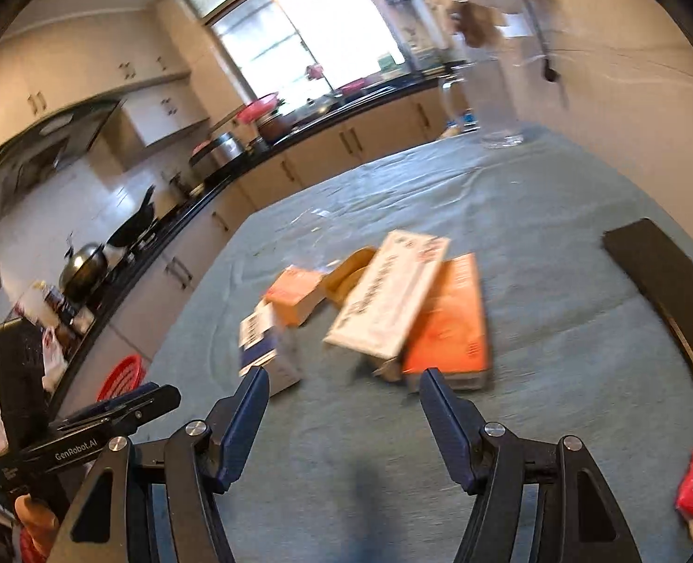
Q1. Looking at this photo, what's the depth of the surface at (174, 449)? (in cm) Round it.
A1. roughly 6 cm

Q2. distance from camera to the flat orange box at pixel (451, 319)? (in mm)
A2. roughly 173 mm

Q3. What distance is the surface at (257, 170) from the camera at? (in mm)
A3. roughly 1527 mm

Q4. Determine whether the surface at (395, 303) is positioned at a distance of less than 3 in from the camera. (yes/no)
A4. no

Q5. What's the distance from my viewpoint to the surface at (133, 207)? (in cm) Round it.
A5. roughly 139 cm

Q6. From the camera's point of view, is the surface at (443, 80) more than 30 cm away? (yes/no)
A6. yes

